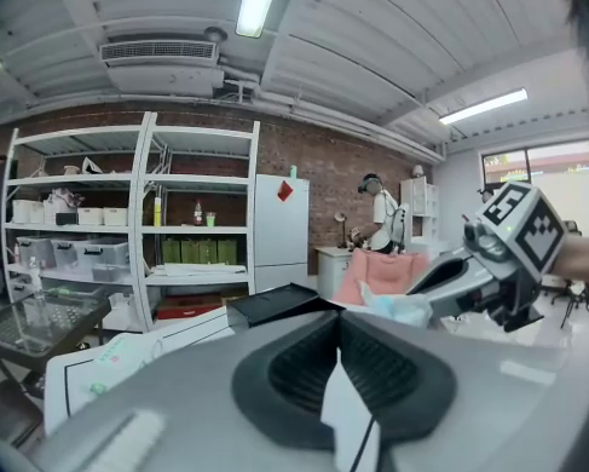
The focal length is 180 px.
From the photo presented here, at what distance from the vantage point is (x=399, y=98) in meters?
1.918

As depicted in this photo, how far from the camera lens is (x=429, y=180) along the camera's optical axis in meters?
3.336

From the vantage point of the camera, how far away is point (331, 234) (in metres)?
2.662

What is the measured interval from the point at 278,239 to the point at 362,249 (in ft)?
2.589

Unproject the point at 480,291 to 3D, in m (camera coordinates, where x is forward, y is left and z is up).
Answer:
(0.119, -0.177, -0.060)

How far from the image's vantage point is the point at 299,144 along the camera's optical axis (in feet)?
7.826

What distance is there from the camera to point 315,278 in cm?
261.0

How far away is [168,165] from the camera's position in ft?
6.208

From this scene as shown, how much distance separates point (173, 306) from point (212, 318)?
1.535 metres

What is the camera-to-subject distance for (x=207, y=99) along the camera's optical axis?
183.6 cm

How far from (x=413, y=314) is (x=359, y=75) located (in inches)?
102.66

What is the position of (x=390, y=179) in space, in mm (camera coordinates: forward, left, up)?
(2934, -1730, 1036)

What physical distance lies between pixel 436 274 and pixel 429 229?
3.876 m

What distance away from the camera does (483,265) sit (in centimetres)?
12.8

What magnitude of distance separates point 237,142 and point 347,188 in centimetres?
172.9

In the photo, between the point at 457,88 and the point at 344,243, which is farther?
the point at 344,243

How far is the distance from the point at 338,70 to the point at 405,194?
2355 millimetres

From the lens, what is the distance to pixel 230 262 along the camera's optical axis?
183.7 cm

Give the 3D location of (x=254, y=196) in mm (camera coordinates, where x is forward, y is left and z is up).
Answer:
(1665, 371, 356)

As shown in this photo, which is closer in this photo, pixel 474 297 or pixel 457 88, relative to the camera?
pixel 474 297

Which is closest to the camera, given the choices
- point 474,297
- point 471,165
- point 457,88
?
point 474,297

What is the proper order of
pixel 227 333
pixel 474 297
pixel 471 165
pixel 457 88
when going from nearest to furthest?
pixel 474 297, pixel 227 333, pixel 457 88, pixel 471 165
